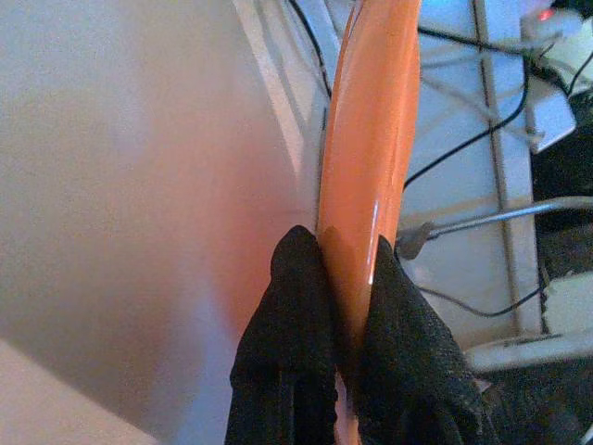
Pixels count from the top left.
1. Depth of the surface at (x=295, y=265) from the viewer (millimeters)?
74mm.
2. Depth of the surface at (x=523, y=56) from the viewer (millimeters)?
443mm.
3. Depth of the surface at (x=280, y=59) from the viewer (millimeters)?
325mm.
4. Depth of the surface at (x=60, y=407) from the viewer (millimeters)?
78mm.
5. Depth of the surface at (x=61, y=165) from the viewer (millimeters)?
90mm.
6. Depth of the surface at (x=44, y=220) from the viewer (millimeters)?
83mm.
